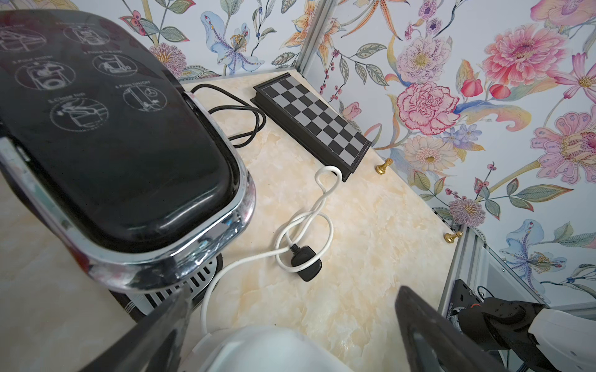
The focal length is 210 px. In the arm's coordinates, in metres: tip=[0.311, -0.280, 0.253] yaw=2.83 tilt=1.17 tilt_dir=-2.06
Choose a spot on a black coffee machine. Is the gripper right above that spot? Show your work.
Black coffee machine: at (121, 163)
Where the gripper would land: (224, 336)
Gap right in the image ~ -0.091 m
Gap up in the image ~ 0.052 m
Image right, in the arm's axes = (cos(yaw), sin(yaw)) = (cos(2.83), sin(2.83)) = (-0.952, 0.307)
Image up, in the arm's axes = (-sin(yaw), cos(yaw)) = (-0.307, -0.952)
Move = gap right * image right + gap up * image up = -0.091 * (-0.952, 0.307) + 0.052 * (-0.307, -0.952) = (0.071, -0.077) m
Target = tip + move = (0.311, -0.280) + (0.071, -0.077) = (0.382, -0.357) m
Distance to move = sqrt(0.071**2 + (-0.077)**2) = 0.105 m
Lined up (within 0.02 m)? 0.105 >= 0.02, so no
